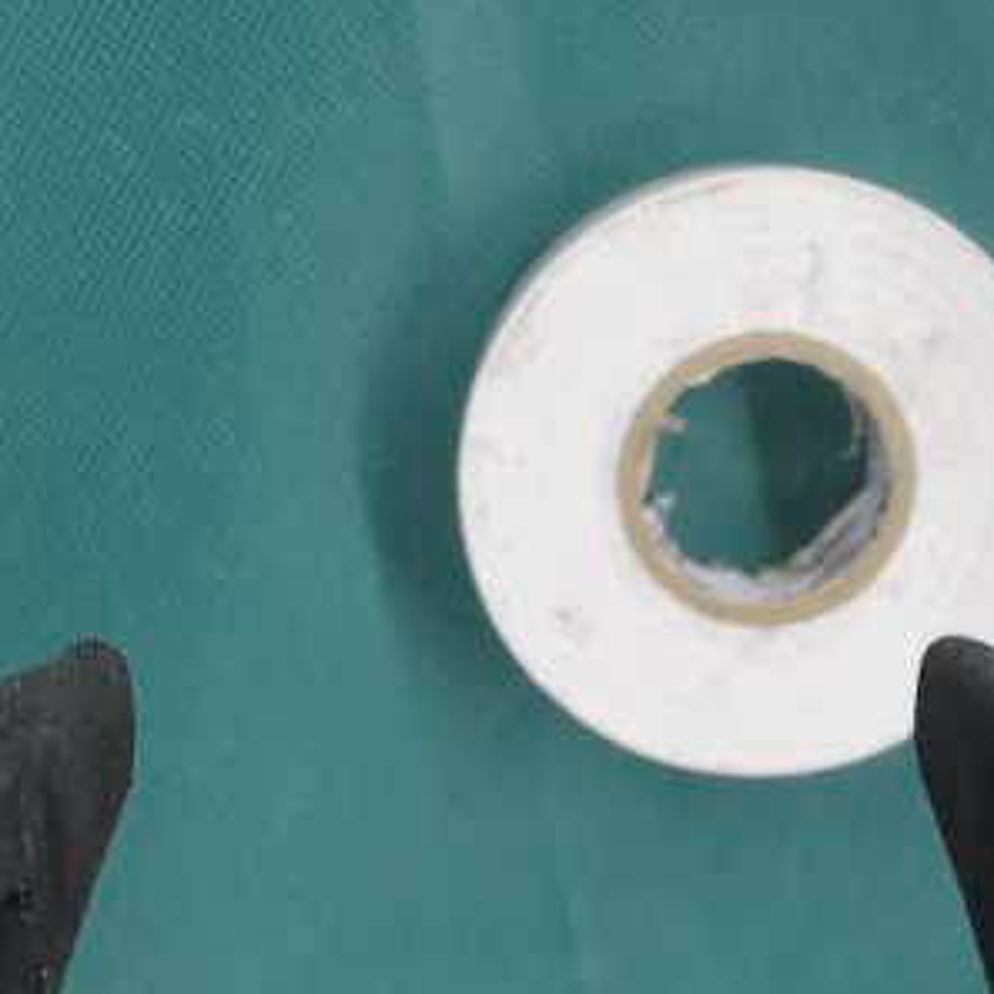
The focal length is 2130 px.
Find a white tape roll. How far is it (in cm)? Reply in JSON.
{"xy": [711, 667], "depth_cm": 26.8}
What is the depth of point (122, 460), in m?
0.279
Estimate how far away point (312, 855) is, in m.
0.293
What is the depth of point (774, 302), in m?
0.258
